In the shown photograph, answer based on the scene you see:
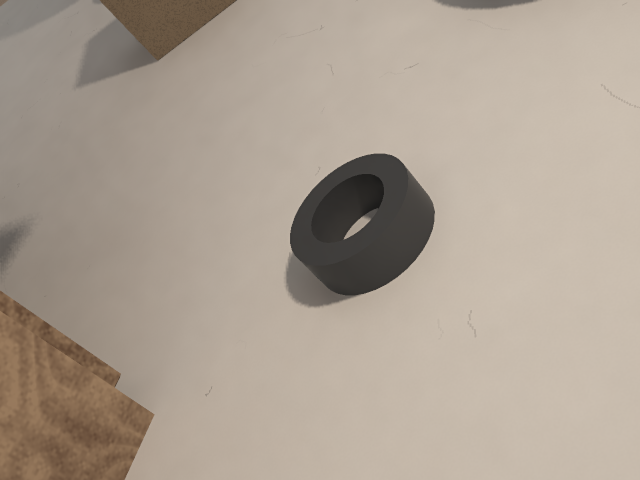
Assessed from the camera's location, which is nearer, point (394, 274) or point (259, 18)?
point (394, 274)

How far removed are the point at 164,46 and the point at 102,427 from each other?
343mm

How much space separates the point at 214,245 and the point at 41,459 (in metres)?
0.127

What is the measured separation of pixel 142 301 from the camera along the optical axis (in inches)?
14.72

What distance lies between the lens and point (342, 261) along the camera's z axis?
271 mm

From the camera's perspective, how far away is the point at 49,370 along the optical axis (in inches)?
11.08

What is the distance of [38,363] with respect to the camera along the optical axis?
0.279 metres

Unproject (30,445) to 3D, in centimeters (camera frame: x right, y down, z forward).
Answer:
(-10.0, 7.1, 27.3)

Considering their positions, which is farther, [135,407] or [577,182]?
[135,407]

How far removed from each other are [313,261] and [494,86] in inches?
4.11

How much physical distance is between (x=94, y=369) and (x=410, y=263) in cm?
13.4

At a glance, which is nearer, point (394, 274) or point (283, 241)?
point (394, 274)

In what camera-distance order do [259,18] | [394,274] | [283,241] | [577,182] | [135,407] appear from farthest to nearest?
1. [259,18]
2. [283,241]
3. [135,407]
4. [394,274]
5. [577,182]

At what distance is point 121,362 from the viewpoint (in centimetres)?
35.2

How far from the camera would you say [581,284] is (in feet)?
0.753

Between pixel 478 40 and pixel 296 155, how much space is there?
0.097m

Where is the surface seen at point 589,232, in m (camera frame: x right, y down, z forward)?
(0.082, -0.002, 0.239)

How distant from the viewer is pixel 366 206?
309 millimetres

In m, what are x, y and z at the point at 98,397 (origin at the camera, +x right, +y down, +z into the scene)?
(-0.083, 0.059, 0.295)

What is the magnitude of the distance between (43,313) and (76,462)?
162mm

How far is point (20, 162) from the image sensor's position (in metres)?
0.619

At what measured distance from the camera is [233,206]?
378 millimetres

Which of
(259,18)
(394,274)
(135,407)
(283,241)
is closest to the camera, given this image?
(394,274)
